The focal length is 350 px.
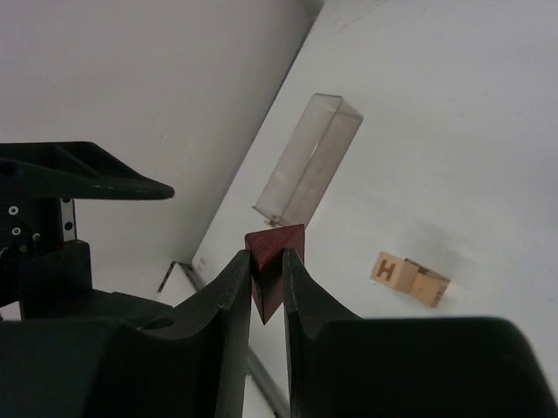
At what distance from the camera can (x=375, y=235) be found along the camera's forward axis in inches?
18.87

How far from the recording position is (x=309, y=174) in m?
0.550

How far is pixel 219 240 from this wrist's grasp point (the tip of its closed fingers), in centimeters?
63.6

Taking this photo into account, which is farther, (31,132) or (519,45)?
(31,132)

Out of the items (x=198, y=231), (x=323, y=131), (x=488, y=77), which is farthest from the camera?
(x=198, y=231)

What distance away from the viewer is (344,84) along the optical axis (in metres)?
0.628

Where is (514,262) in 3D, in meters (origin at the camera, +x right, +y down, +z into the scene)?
(0.239, 0.052, 0.348)

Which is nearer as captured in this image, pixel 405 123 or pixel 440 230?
pixel 440 230

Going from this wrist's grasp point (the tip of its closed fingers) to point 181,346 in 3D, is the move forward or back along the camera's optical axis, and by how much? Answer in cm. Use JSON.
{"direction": "back", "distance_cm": 10.4}

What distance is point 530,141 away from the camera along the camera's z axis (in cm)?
37.4

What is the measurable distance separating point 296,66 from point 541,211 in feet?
1.895

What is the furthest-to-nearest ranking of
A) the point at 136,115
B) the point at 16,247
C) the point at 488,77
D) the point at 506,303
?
the point at 136,115
the point at 488,77
the point at 506,303
the point at 16,247

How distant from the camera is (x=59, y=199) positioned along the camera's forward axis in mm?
235

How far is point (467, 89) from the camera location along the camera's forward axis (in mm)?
448

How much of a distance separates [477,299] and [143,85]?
702mm

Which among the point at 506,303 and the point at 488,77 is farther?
the point at 488,77

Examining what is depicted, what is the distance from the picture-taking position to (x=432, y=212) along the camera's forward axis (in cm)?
43.0

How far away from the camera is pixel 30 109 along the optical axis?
62.4cm

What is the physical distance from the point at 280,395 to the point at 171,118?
1.964ft

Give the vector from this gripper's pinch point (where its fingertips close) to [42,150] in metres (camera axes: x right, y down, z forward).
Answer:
(-0.141, -0.057, 0.060)

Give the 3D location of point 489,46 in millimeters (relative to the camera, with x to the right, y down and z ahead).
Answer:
(273, -216, 445)

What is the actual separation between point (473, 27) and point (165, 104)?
59.0cm

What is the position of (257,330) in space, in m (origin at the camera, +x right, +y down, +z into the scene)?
(-0.040, 0.204, 0.589)

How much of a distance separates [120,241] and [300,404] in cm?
83.2

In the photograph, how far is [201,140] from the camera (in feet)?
2.707

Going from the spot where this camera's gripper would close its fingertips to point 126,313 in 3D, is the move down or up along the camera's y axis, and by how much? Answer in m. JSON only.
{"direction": "down", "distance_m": 0.046}

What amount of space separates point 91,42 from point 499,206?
28.38 inches
